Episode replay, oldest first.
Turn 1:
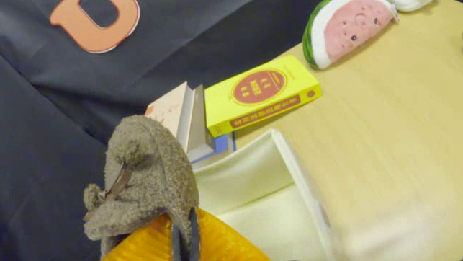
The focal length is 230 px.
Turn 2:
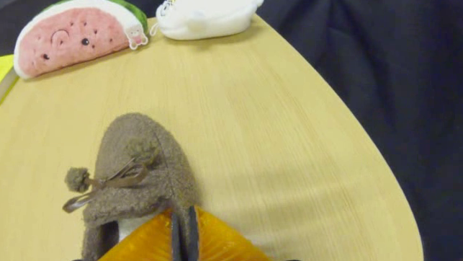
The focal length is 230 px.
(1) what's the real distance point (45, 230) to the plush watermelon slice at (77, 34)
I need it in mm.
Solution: 378
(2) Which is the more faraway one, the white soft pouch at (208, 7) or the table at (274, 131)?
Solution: white soft pouch
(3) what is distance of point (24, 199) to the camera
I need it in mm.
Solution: 187
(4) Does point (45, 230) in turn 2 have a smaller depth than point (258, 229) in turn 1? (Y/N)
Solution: Y
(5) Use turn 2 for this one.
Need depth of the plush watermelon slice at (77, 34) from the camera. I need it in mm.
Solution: 319
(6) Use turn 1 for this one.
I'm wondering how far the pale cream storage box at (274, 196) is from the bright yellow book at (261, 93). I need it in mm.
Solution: 269
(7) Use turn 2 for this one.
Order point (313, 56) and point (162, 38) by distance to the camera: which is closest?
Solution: point (162, 38)
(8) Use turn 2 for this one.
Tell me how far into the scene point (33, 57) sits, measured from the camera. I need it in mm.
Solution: 313
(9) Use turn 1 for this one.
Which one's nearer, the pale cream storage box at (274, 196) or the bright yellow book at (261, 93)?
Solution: pale cream storage box
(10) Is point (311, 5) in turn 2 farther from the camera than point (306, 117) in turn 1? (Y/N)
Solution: Y
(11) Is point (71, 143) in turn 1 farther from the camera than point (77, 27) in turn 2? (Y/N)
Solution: Y
